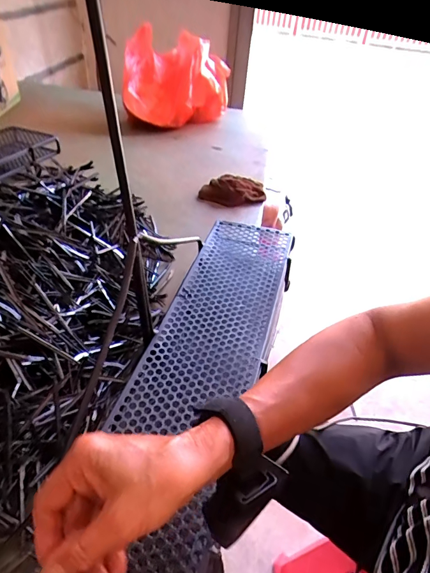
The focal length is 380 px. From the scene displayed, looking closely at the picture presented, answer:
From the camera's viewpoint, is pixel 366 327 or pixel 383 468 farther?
pixel 383 468

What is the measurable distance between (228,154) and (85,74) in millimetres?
1113

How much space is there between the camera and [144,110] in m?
1.085

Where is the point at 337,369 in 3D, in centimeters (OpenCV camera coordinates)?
(10.3, 7.0, 31.8)

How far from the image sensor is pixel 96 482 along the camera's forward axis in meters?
0.238

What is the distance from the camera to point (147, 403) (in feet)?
1.378

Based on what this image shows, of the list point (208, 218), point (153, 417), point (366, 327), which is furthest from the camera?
point (208, 218)

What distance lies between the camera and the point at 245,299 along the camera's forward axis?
1.821ft

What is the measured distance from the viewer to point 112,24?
1337 millimetres

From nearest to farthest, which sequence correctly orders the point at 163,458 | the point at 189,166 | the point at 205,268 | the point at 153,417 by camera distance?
the point at 163,458
the point at 153,417
the point at 205,268
the point at 189,166

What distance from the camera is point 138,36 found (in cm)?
110.1

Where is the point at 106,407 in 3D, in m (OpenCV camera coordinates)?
(-0.139, 0.155, 0.488)

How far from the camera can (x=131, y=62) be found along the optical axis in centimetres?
111.4

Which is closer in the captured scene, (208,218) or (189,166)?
(208,218)

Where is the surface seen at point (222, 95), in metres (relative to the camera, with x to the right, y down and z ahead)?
(0.024, -0.569, 1.133)

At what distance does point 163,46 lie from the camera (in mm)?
1135

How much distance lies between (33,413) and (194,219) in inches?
20.34

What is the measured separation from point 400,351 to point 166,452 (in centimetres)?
21.2

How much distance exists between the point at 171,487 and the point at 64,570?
75 mm

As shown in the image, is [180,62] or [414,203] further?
[180,62]

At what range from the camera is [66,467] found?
0.786ft

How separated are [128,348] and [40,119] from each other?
100.3 cm

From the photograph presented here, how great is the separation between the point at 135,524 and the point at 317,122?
71.3 cm
